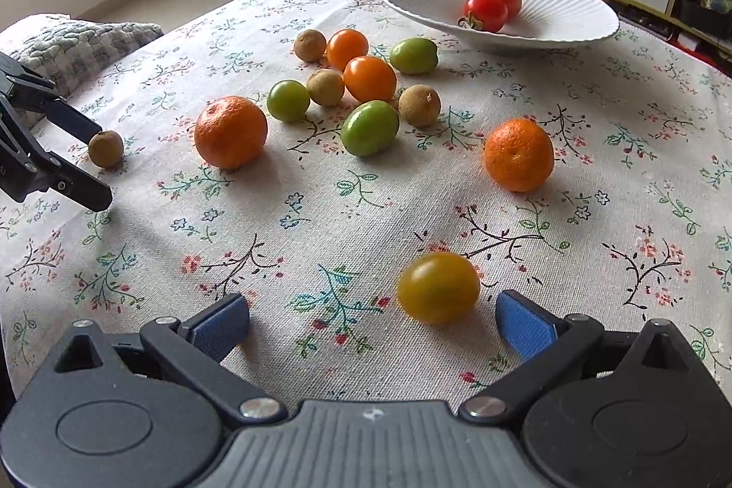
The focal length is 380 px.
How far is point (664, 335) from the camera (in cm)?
6.8
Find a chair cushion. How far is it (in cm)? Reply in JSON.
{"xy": [78, 44], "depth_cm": 30.7}
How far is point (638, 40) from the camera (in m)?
0.308
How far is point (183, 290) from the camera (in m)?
0.156
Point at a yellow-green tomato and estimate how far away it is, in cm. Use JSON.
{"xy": [438, 288], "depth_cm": 13.2}
